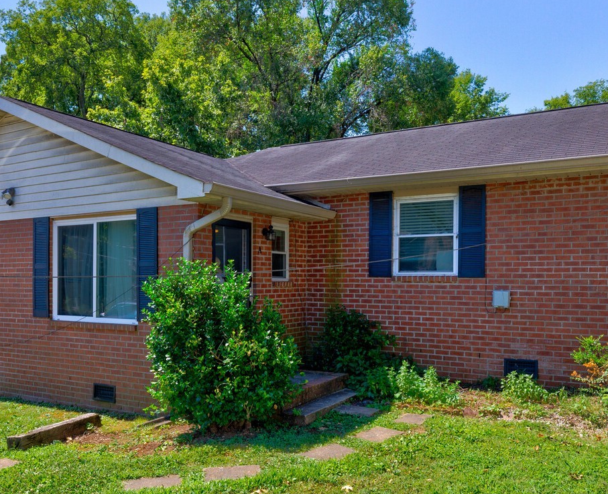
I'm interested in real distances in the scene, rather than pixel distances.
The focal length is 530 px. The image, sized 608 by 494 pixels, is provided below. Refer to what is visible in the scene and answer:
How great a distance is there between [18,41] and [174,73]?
614 inches

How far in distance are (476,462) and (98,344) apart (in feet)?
18.4

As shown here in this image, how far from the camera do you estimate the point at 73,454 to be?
530 cm

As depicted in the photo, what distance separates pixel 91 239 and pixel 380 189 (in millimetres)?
4489

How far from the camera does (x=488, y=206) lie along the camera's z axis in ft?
25.7

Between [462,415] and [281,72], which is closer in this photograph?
[462,415]

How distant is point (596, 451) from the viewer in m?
4.68

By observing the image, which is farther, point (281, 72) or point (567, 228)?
point (281, 72)

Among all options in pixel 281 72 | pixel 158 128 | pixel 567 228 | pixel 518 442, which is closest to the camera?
pixel 518 442

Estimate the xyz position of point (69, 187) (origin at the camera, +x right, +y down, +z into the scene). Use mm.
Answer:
(-3483, -877, 8193)

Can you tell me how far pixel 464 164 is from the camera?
7.80 m

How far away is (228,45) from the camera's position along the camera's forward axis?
90.3ft

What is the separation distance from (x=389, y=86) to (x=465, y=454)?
75.4ft

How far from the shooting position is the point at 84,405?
26.1 feet

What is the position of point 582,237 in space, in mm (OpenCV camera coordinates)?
(3837, -123, 7228)

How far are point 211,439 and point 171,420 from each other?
2.87ft

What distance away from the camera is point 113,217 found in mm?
7946

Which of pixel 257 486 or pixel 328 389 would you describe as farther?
pixel 328 389

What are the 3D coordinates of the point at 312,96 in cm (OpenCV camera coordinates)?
(42, -682, 2480)

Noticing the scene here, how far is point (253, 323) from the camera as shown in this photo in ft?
19.9

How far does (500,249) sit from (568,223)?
0.96 m

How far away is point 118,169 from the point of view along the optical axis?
7.71m

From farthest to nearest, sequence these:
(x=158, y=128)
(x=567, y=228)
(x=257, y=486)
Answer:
(x=158, y=128) > (x=567, y=228) > (x=257, y=486)
